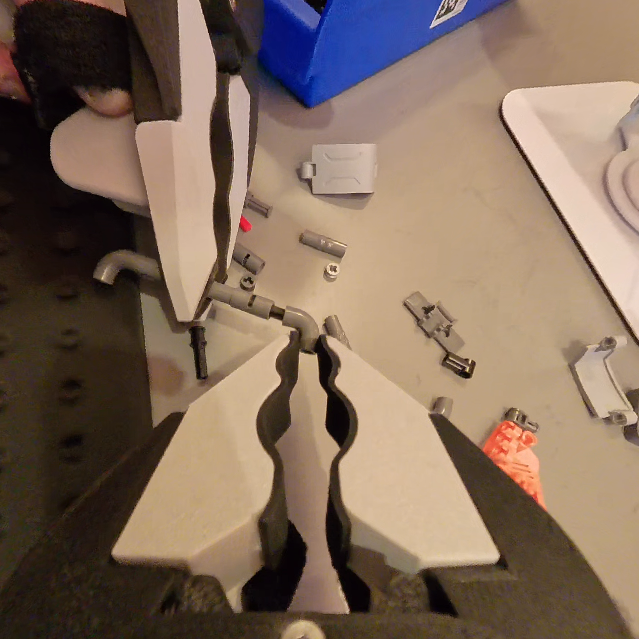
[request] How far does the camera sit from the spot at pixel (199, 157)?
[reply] approx. 13.8 centimetres
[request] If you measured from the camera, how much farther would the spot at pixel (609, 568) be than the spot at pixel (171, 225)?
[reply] approx. 3.8 centimetres
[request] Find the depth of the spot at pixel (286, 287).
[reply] approx. 20.6 centimetres
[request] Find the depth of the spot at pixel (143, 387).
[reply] approx. 15.7 centimetres
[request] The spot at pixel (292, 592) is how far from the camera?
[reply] approx. 14.2 centimetres
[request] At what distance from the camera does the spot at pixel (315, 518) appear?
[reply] approx. 15.7 centimetres
